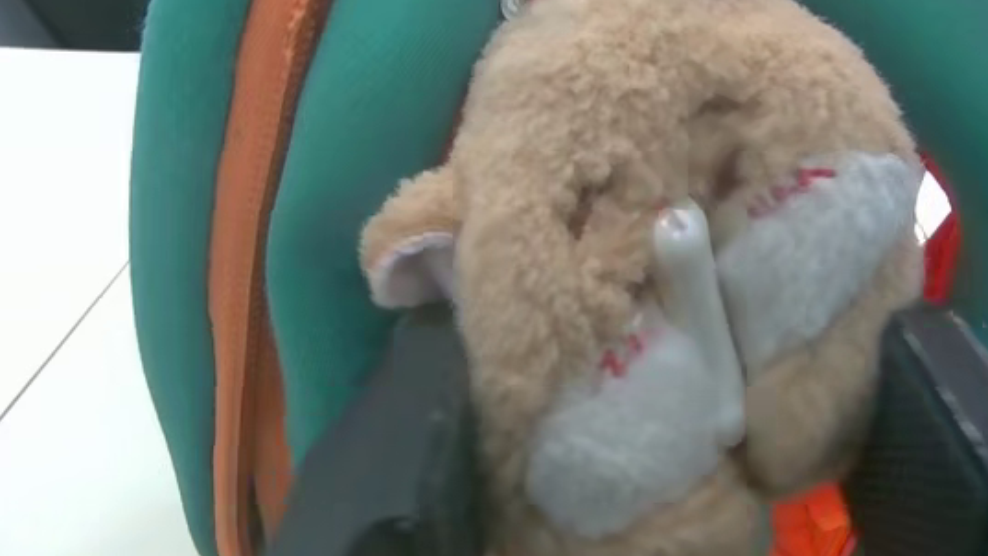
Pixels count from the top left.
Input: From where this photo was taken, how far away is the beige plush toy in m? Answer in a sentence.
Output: I'd estimate 0.073 meters.
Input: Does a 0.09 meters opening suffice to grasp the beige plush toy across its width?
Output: yes
